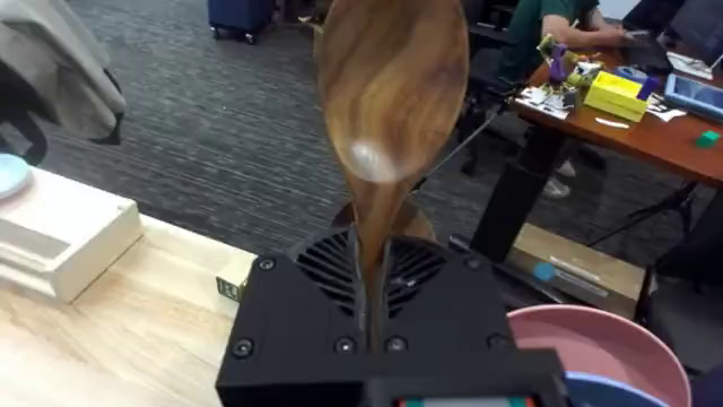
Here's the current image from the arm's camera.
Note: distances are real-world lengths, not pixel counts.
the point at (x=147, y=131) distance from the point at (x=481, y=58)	188 cm
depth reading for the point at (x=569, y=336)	33 cm
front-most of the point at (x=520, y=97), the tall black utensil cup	Not in this picture
